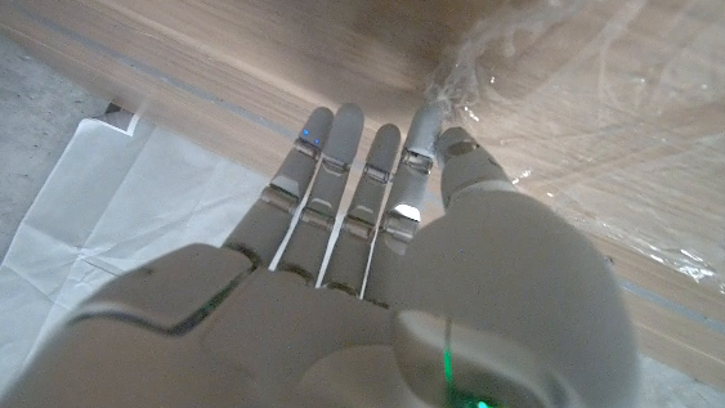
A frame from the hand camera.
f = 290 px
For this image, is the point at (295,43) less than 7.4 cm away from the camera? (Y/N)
N.

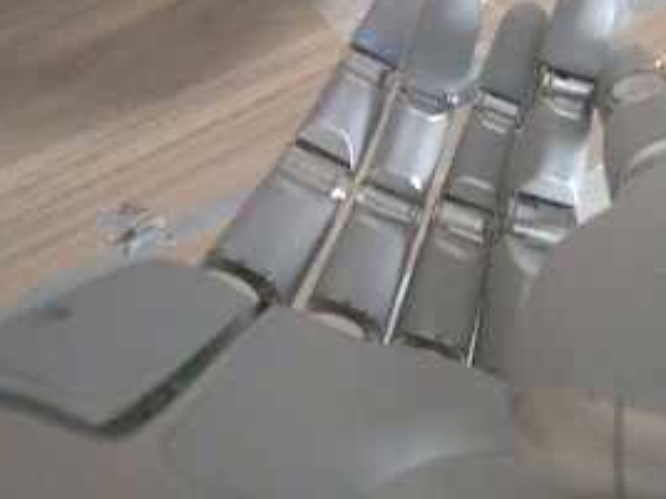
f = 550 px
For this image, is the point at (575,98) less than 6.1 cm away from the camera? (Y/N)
N.

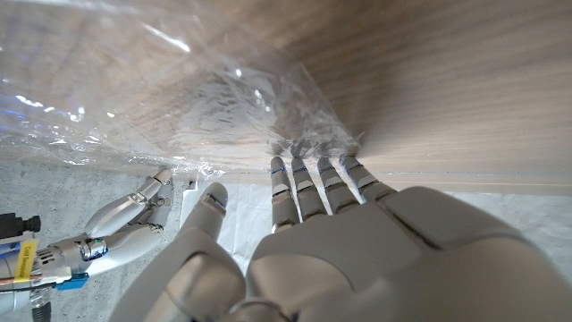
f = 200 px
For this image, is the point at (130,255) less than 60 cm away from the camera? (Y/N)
Y.

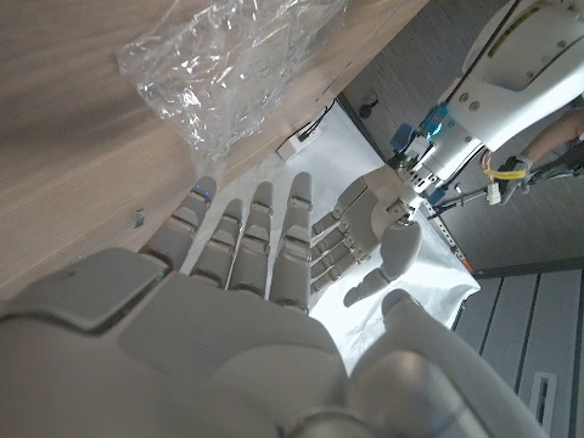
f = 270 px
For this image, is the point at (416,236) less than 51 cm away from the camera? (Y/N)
Y.

